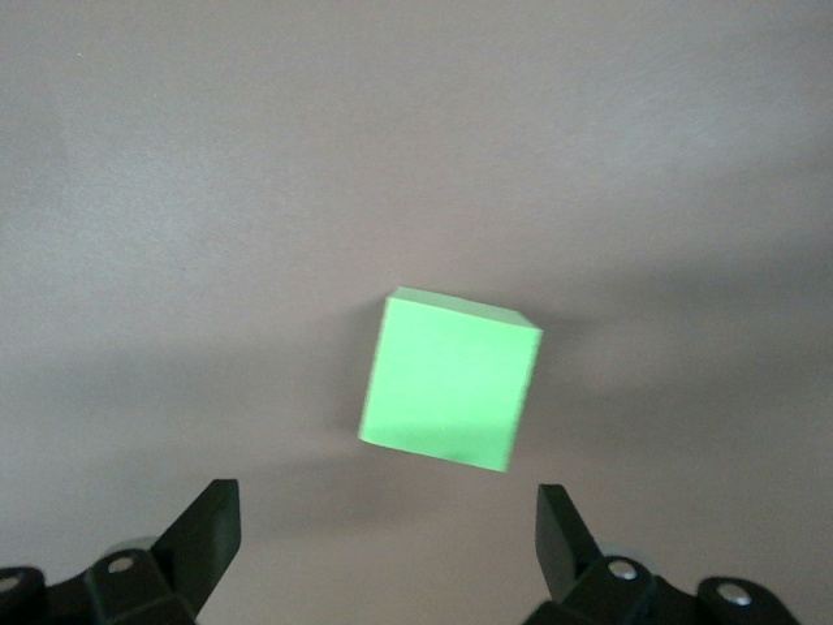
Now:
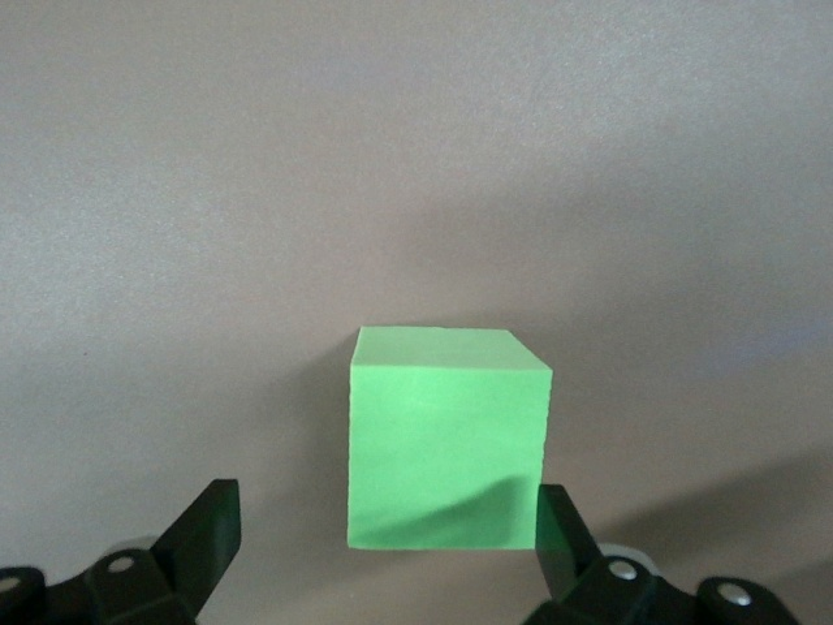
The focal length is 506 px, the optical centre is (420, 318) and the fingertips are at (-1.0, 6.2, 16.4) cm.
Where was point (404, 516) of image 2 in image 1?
[409, 423]
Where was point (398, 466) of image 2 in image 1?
[411, 382]
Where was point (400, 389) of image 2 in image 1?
[423, 323]
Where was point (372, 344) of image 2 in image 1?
[407, 293]
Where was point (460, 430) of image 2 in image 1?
[462, 363]
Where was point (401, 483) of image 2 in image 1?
[411, 396]
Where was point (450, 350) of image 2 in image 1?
[466, 308]
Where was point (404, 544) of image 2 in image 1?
[406, 447]
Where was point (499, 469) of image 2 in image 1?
[487, 399]
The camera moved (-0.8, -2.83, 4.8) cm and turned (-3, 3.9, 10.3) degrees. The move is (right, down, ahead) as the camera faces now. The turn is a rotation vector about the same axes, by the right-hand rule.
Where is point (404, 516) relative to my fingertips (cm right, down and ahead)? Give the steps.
Same point in image 1: (409, 423)
Lens distortion: small
With the camera's turn undone = (409, 423) rotated by (3, -3.9, -10.3) degrees = (391, 399)
Shift in y = 399 - 516 = -117 px
Pixels from centre = 399 - 318 = 81 px
Depth = (focal length * move down - pixels from centre * move ahead) / shift = (506 * (-2.83) - 81 * 4.8) / (-117) = (-1431.98 - 388.8) / (-117) = -1820.78 / (-117) = 15.6 cm
Right of the camera = (x - centre x) * depth / focal length = (404 - 420) * 15.6 / 506 = -0.5 cm
Down from the camera = (y - centre y) * depth / focal length = (516 - 318) * 15.6 / 506 = 6.1 cm
Offset = (right, down, depth) - fingertips = (-0.5, 6.1, 15.6) - (-1.0, 6.2, 16.4) = (0.5, -0.1, -0.8) cm
If I closed now, would that point be between the fingertips? yes
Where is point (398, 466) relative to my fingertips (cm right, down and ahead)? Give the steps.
Same point in image 1: (411, 382)
Lens distortion: small
With the camera's turn undone = (411, 382) rotated by (3, -3.9, -10.3) degrees = (386, 359)
Shift in y = 359 - 466 = -107 px
Pixels from centre = 359 - 318 = 41 px
Depth = (focal length * move down - pixels from centre * move ahead) / shift = (506 * (-2.83) - 41 * 4.8) / (-107) = (-1431.98 - 196.8) / (-107) = -1628.78 / (-107) = 15.2 cm
Right of the camera = (x - centre x) * depth / focal length = (398 - 420) * 15.2 / 506 = -0.7 cm
Down from the camera = (y - centre y) * depth / focal length = (466 - 318) * 15.2 / 506 = 4.4 cm
Offset = (right, down, depth) - fingertips = (-0.7, 4.4, 15.2) - (-1.0, 6.2, 16.4) = (0.3, -1.8, -1.2) cm
If I closed now, would that point be between the fingertips? no
